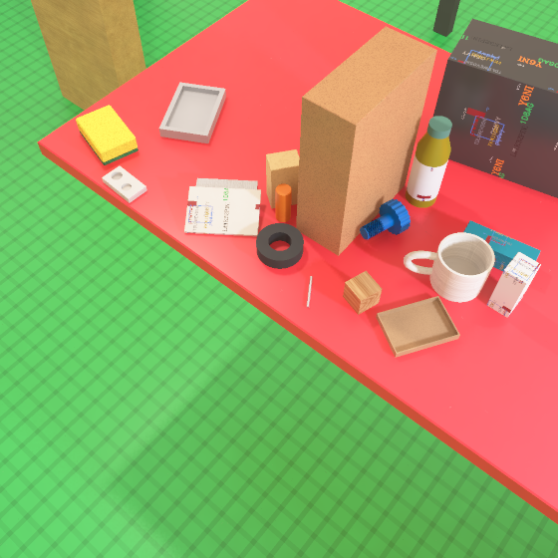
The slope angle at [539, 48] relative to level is 0°.
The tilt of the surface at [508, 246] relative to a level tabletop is 0°.
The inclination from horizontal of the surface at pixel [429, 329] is 0°.
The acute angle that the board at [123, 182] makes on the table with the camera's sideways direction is 43°.
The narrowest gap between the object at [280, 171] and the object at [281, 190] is 7 millimetres.
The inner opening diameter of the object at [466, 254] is 65 millimetres.
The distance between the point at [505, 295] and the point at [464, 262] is 86 millimetres.
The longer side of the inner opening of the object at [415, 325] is 84 millimetres.
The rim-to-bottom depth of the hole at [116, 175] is 6 millimetres.
